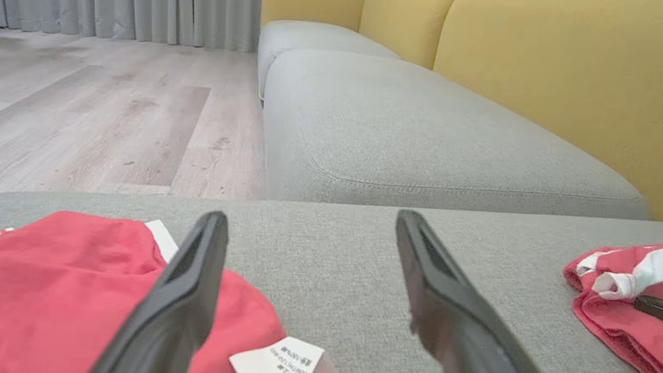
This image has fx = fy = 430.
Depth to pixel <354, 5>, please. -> Approx. 2584mm
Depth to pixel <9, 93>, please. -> Approx. 1702mm
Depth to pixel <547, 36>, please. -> Approx. 1000mm
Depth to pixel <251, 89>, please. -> Approx. 2253mm
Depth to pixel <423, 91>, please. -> Approx. 993mm
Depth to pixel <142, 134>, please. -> Approx. 1483mm
